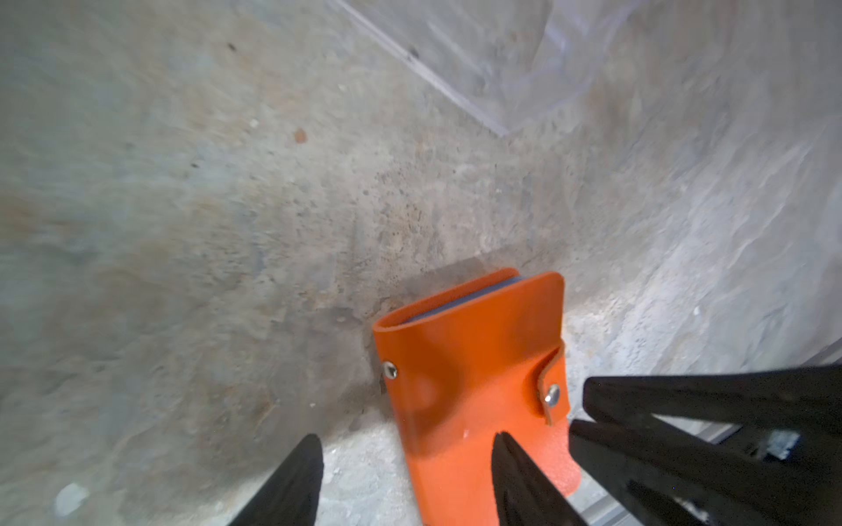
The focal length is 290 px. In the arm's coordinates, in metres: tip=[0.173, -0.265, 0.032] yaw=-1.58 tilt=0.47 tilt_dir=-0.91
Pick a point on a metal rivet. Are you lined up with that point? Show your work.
Metal rivet: pixel (390, 371)
Spot straight below the gripper: (381, 408)
Offset right in the image ≈ -0.001 m
Offset up in the image ≈ 0.021 m
Image right, in the arm's axes = (cos(yaw), sin(yaw)) = (cos(-1.58), sin(-1.58)) = (-0.009, -1.000)
Image up, in the arm's axes = (-sin(yaw), cos(yaw)) = (1.000, -0.009)
Move = offset right × image right + offset up × image up = -0.001 × (-0.009, -1.000) + 0.021 × (1.000, -0.009) = (0.021, 0.001) m
Target = tip + move = (0.173, -0.265) + (0.021, 0.001) = (0.194, -0.264) m
Length of the move = √(0.021² + 0.001²) = 0.021 m
Lined up (within 0.02 m)? 0.021 ≥ 0.02, so no
